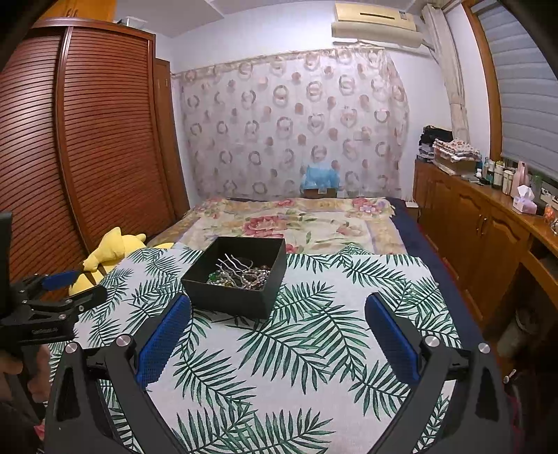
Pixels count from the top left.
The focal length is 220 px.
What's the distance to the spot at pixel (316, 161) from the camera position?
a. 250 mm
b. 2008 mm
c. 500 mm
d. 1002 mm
b
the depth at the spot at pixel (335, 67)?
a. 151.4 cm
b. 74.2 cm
a
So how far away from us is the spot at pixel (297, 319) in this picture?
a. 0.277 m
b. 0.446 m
a
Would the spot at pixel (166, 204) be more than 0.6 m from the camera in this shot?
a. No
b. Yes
b
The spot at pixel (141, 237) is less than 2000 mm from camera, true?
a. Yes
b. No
a
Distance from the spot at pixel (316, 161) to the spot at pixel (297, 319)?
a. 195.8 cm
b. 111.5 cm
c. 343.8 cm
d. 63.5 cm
a
